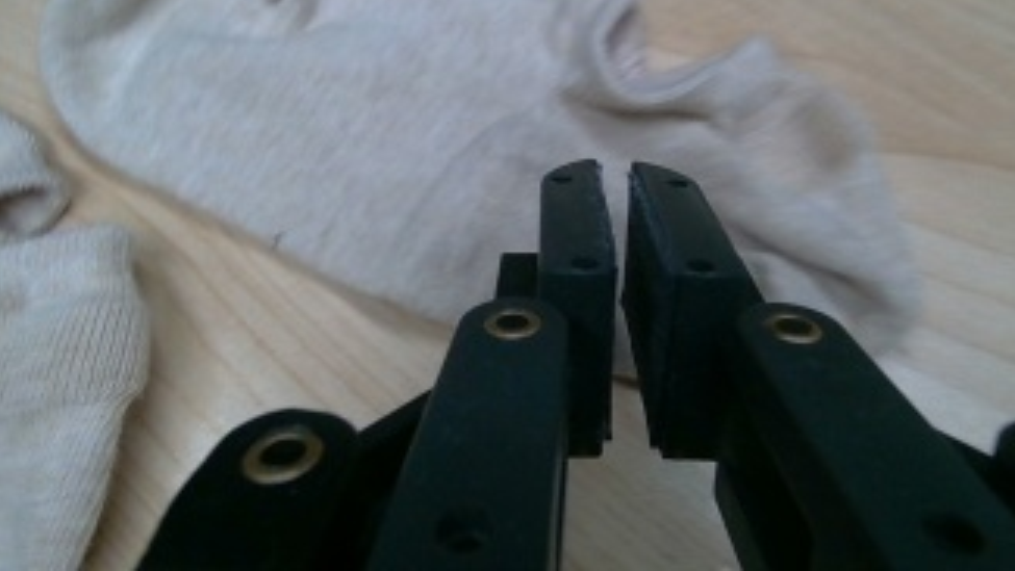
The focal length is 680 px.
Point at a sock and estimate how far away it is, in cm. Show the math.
Location: (335, 82)
Edges: (45, 37), (904, 247)
Span in pixels = √((904 - 45)² + (247 - 37)²) = 884 px
Physical span ≈ 18.2 cm
Distance from the camera = focal length × physical span / span in pixels = 680 × 18.2 / 884 = 14.0 cm
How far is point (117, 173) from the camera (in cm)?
13.5
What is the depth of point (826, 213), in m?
0.126
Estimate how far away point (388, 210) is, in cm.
12.8
